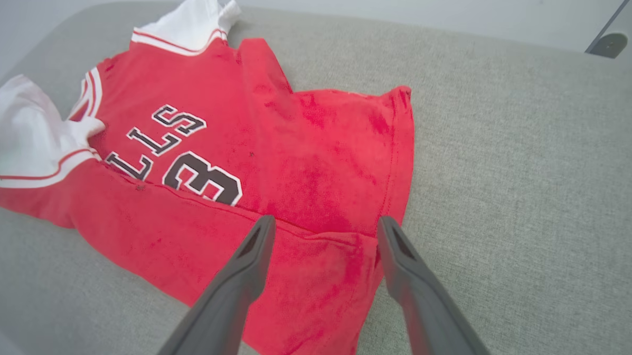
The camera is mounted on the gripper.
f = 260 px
Q: Is point (470, 4) located more distant from the camera compared to point (217, 221)?
A: Yes.
Q: Give the depth of point (536, 342) relative to the camera. Answer in m. A rough figure will do.
A: 0.16 meters.
Q: Looking at this photo, would you say point (371, 73) is nearer to the camera than point (337, 134)?
A: No.
Q: How far would I have to move to get from point (470, 4) to point (371, 73) in a straight line (m)? A rough figure will do.
A: 0.29 meters.
Q: How far off is point (177, 15) from whoever took this picture (m)? A rough figure will do.
A: 0.34 meters.
Q: Quick check: how far is point (217, 221) from point (337, 134) (m)? A rough figure will do.
A: 0.12 meters.
Q: Estimate how far from the lens point (591, 96) is. Answer in m. A rough figure will do.
A: 0.23 meters.
Q: Any idea how far point (177, 15) is from point (591, 96) (m)? A rough figure will do.
A: 0.48 meters.
